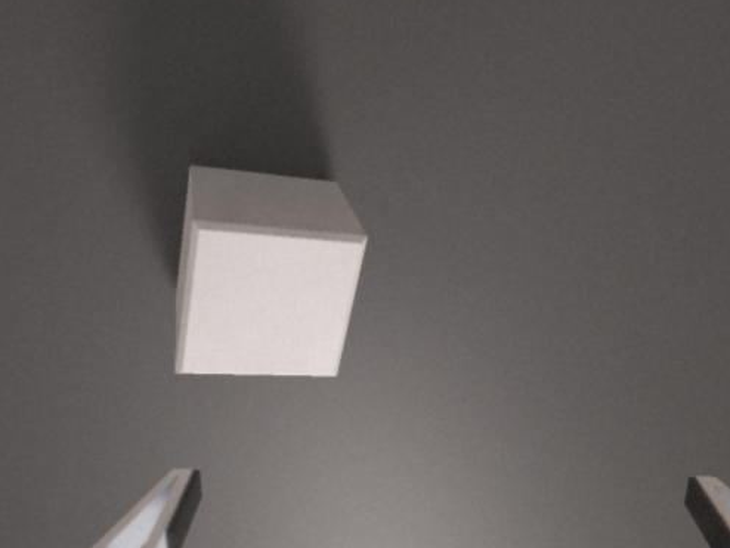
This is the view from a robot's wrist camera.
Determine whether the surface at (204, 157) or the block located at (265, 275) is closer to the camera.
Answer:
The block located at (265, 275) is nearer the lens.
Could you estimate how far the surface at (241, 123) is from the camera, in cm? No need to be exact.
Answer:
Roughly 16 cm.
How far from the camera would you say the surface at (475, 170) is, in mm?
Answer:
Around 182 mm.
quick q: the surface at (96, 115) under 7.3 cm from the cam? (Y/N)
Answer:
N.
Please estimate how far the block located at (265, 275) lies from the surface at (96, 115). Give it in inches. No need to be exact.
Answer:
The distance is about 2 in.
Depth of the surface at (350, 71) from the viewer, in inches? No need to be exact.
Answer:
I'd say 6 in.
